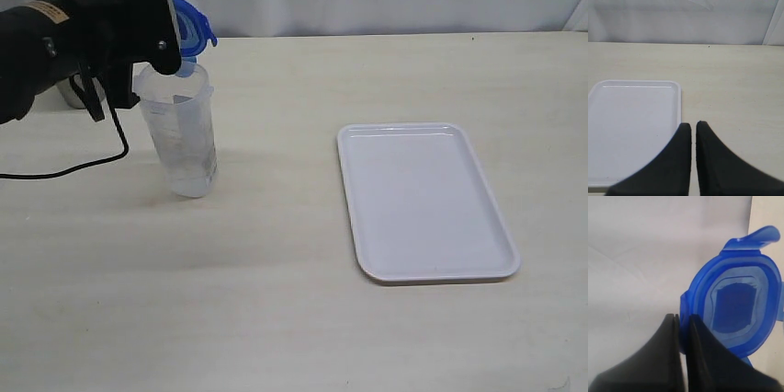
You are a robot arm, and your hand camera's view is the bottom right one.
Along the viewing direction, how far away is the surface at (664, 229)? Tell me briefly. The camera sees the surface at (664, 229) at a depth of 40.7 cm.
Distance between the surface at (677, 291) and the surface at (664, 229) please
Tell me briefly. Going straight from the surface at (677, 291) to the surface at (664, 229) covers 13.1 cm.
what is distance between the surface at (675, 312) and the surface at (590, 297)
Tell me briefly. The surface at (675, 312) and the surface at (590, 297) are 17.0 cm apart.
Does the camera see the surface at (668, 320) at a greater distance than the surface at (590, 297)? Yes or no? no
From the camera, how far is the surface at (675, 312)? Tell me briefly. The z-distance from the camera to the surface at (675, 312) is 43.5 cm.
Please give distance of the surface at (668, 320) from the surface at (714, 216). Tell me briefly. A string stretched from the surface at (668, 320) to the surface at (714, 216) would measure 38.4 cm.
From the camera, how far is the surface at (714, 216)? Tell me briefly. The distance between the lens and the surface at (714, 216) is 43.8 cm.
